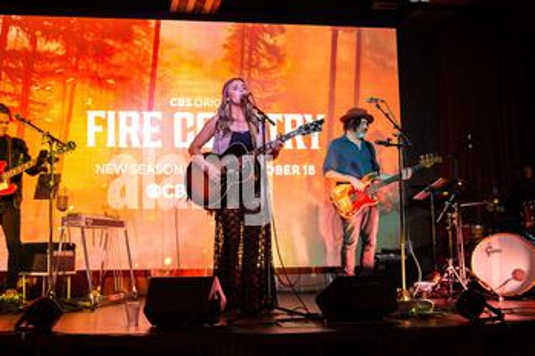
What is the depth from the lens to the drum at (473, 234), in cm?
604.7
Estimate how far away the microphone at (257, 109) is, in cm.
377.3
